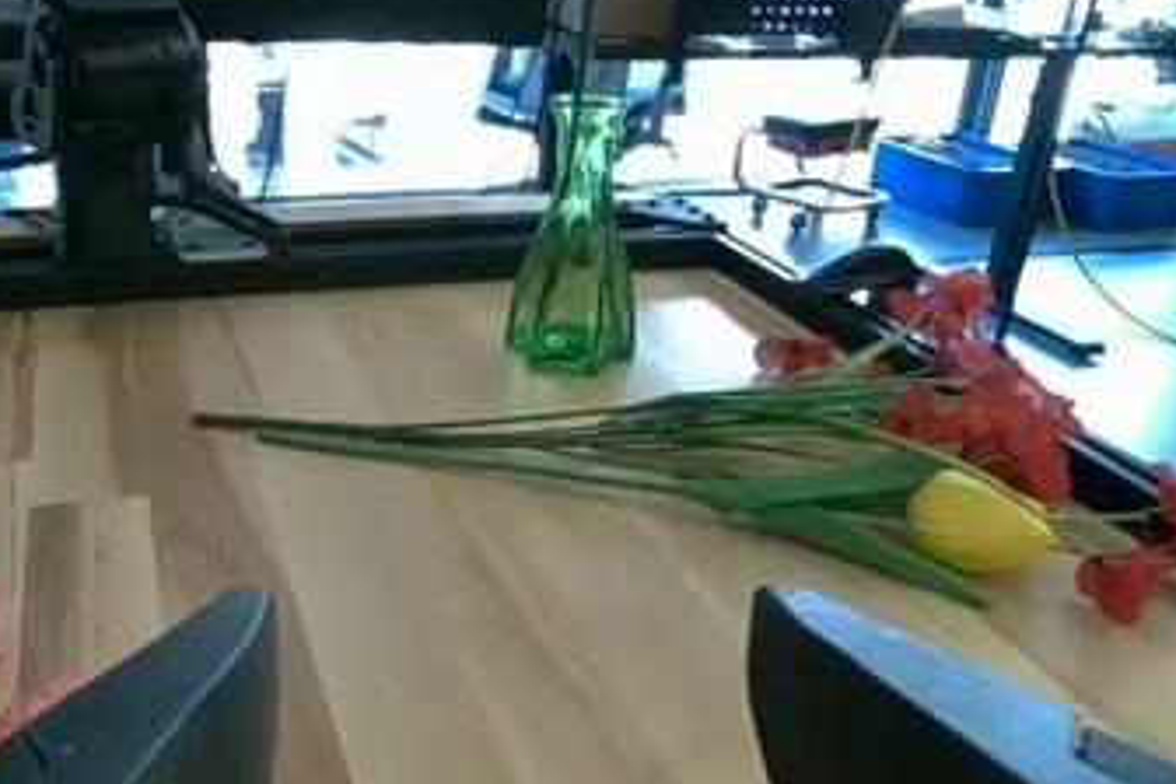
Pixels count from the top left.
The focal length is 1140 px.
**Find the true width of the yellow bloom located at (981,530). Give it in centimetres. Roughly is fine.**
Close to 3 centimetres.

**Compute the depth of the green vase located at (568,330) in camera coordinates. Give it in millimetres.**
Estimated at 558 millimetres.

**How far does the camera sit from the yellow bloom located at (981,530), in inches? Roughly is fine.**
Its depth is about 15 inches.

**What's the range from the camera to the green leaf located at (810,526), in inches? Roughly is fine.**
The green leaf located at (810,526) sits about 16 inches away.

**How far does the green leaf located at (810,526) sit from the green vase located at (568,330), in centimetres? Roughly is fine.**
It comes to 18 centimetres.

